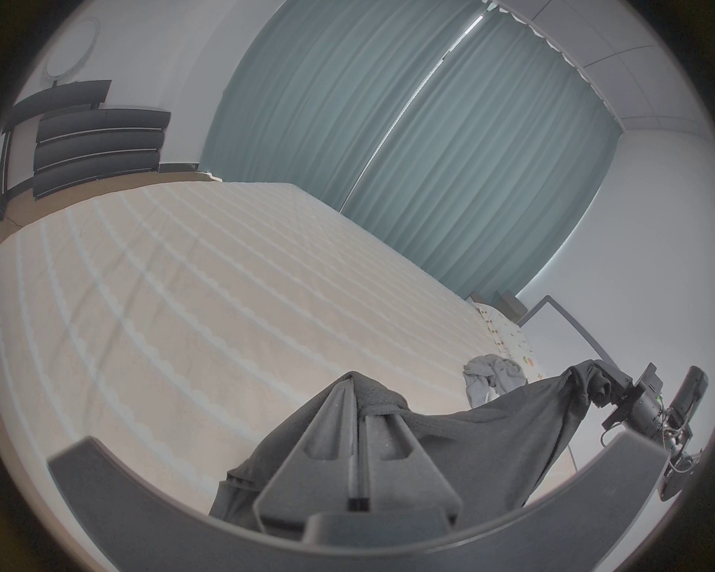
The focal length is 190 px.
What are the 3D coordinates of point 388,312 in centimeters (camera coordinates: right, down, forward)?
(9.4, 7.7, 55.5)

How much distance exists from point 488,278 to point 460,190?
0.78 m

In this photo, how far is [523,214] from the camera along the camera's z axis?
1.17 meters

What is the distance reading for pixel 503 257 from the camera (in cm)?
135.8

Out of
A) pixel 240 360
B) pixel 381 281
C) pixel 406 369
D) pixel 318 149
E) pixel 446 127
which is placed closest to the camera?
pixel 240 360

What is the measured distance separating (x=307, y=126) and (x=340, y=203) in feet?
2.26

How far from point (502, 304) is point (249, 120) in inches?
108.45

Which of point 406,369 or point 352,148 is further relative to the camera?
point 352,148

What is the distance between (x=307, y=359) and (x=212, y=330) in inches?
6.07

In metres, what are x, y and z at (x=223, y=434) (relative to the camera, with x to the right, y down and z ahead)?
(-0.148, 0.166, 0.155)

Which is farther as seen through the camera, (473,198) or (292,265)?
(473,198)

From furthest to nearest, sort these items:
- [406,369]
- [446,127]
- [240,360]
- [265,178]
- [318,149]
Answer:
1. [265,178]
2. [318,149]
3. [446,127]
4. [406,369]
5. [240,360]

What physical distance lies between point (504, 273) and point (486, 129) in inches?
45.27

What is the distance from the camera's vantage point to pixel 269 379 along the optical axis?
23.8cm

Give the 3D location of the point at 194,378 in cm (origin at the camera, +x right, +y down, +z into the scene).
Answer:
(-19.8, 11.4, 17.8)

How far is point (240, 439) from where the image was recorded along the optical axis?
16.1 centimetres

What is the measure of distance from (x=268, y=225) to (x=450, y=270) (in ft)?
4.66

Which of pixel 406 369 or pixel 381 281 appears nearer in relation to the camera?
pixel 406 369

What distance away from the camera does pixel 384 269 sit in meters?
0.81

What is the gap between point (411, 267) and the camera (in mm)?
1101

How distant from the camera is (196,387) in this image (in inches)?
6.82

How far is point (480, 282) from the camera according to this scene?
149.2cm

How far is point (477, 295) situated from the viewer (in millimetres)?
1541
